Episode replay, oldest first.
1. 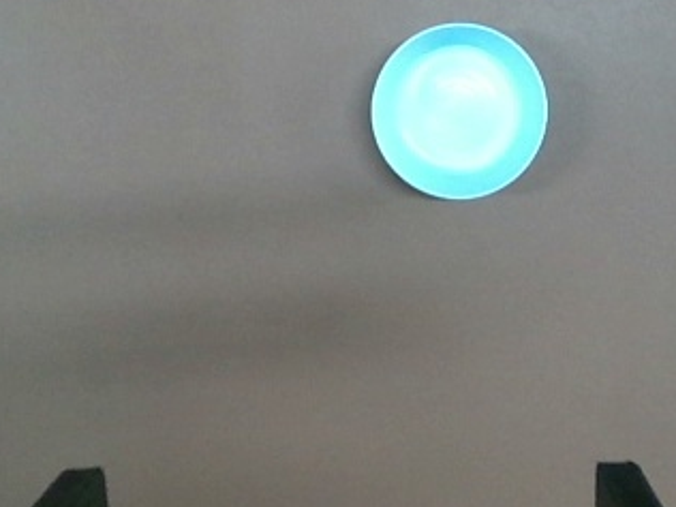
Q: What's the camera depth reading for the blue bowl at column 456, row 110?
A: It's 589 mm away.
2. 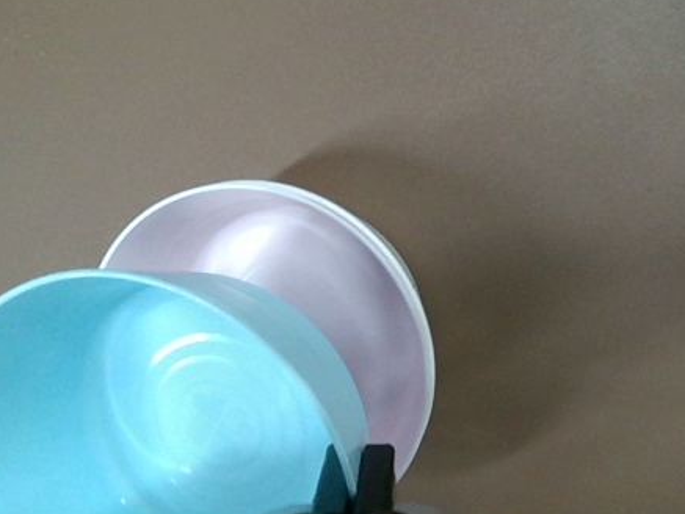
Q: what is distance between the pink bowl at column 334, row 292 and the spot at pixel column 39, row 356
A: ~96 mm
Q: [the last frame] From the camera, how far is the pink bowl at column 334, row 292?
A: Looks like 224 mm.
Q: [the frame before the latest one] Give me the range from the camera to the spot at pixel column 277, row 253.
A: Somewhere near 631 mm.
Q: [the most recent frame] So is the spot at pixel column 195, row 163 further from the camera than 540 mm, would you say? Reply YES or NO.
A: NO
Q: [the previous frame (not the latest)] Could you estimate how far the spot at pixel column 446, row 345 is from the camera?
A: Depth: 629 mm.
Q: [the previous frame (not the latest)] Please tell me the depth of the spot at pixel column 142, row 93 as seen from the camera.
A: 619 mm, roughly.
